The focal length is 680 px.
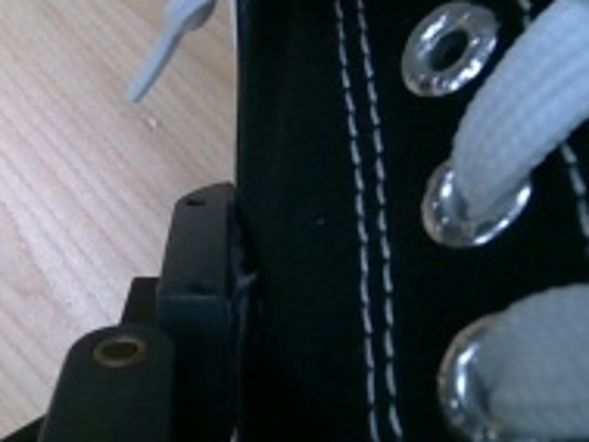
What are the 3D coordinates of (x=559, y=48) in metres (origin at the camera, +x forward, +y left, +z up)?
(0.062, -0.023, 0.015)

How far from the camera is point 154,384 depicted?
0.218 feet

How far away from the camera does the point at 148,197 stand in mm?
127

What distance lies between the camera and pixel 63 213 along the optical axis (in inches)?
5.03

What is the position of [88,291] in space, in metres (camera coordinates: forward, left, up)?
(0.127, 0.039, -0.013)

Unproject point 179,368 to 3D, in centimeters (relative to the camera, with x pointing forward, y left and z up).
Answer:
(7.6, 1.3, -1.7)

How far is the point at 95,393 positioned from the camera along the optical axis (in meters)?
0.064

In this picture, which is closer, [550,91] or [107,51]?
[550,91]

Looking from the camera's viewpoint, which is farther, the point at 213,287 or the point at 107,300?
the point at 107,300

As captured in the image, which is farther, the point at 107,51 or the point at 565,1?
the point at 107,51

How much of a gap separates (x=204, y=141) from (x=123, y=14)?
31mm

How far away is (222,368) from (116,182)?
0.061 meters

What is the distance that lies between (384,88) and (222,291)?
2.9 cm

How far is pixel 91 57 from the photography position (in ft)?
0.423

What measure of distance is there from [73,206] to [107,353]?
63mm

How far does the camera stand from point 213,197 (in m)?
0.098

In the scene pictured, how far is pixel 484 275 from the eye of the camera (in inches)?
2.51

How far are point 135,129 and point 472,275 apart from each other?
3.24 inches

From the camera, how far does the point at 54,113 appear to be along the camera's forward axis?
0.129 meters

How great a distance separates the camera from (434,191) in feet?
0.220
